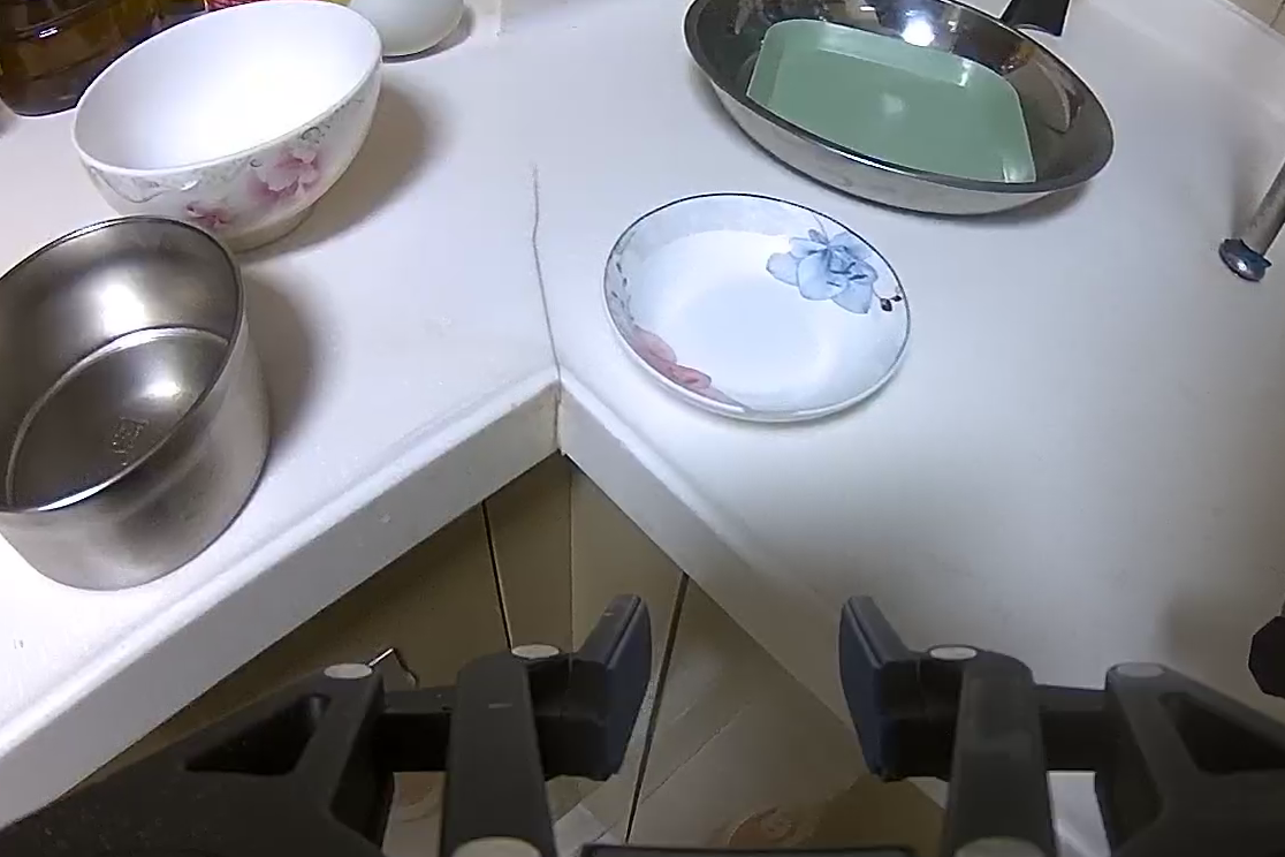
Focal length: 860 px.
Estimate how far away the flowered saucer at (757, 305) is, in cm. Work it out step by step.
Real size ≈ 10.4 cm
Edge pixels: (603, 279), (910, 339)
Size in the image = sqrt((910 - 603)^2 + (339 - 279)^2) = 313 px
Distance from the camera = focal length * real size / size in the image = 860 * 10.4 / 313 = 28.6 cm
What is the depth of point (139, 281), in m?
0.234
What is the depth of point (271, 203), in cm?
24.9
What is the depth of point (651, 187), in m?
0.342
